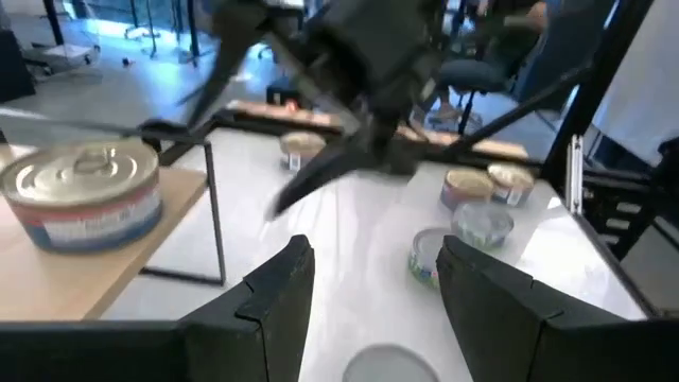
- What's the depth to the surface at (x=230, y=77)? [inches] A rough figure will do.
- 8 inches
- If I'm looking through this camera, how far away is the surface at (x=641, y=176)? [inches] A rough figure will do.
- 29 inches
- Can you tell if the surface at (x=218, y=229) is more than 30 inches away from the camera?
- nope
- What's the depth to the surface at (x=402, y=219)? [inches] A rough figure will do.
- 22 inches
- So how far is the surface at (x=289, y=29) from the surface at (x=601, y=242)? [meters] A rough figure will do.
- 0.60 meters
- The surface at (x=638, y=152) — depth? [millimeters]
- 2429 millimeters
